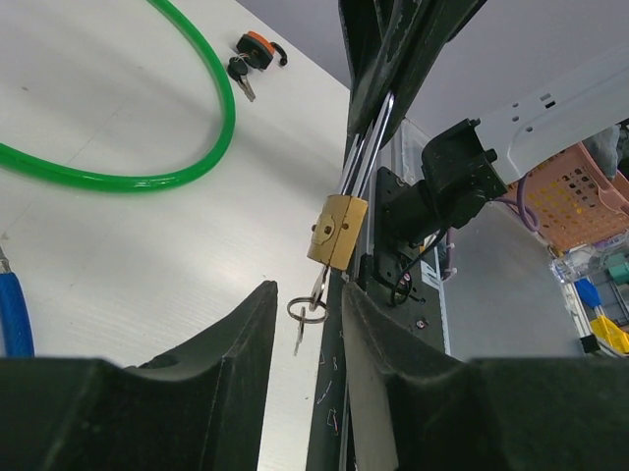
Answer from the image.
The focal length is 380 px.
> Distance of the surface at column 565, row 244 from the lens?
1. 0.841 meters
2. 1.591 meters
1
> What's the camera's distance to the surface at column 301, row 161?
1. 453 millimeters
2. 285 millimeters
1
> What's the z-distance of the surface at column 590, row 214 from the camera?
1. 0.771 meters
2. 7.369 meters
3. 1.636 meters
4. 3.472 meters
1
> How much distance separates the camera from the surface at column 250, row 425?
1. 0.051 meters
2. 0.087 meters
2
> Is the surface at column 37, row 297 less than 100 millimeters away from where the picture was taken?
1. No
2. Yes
1
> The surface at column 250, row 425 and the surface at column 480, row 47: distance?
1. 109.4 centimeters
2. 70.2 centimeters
2
